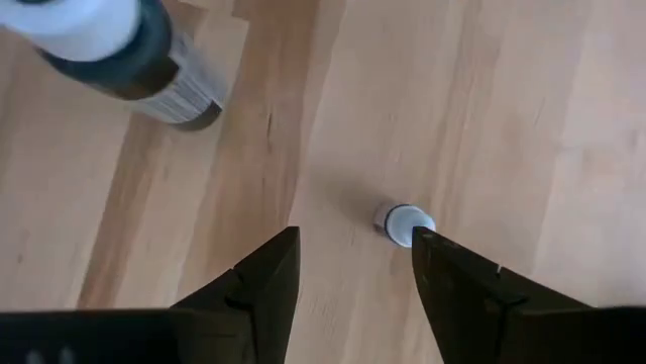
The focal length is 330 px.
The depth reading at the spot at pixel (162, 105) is 0.12 meters.
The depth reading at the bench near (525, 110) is 0.18 meters.
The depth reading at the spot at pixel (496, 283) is 0.07 meters.
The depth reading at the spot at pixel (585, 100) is 0.18 meters.
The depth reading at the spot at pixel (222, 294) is 0.06 meters.
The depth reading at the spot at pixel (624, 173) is 0.18 meters.
